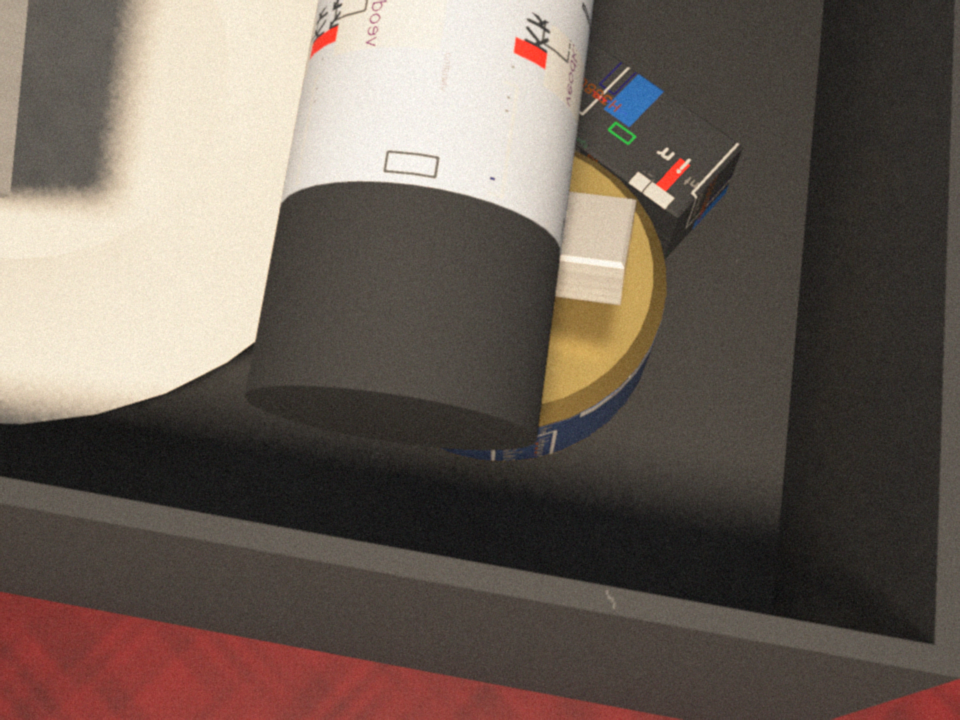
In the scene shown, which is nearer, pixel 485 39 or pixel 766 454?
pixel 485 39

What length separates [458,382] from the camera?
210mm

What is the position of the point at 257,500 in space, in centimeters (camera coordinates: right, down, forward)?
(-6.0, 3.8, 30.8)

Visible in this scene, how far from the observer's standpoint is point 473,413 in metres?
0.214

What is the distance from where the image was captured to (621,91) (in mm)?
325

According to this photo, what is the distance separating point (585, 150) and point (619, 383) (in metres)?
0.072

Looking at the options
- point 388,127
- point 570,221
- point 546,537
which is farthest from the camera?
point 546,537

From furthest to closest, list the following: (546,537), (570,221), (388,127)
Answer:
(546,537)
(570,221)
(388,127)

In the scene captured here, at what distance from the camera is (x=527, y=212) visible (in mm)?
224

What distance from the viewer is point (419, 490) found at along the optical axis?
12.16 inches

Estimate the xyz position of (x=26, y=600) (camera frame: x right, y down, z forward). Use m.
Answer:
(-0.119, 0.063, 0.301)

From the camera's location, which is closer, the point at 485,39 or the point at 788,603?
the point at 485,39

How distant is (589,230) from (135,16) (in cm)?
13.7

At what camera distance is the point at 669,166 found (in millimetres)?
316

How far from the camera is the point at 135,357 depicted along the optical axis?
287 millimetres

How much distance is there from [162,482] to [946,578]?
20.4 centimetres

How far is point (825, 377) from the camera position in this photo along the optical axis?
0.922 ft

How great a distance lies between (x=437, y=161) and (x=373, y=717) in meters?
0.148

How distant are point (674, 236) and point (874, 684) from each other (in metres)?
0.157

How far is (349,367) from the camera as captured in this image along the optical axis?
20.8cm

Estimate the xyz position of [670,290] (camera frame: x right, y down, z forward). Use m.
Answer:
(0.055, -0.020, 0.332)

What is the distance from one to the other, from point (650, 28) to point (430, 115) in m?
0.172

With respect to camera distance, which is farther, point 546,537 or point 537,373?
point 546,537
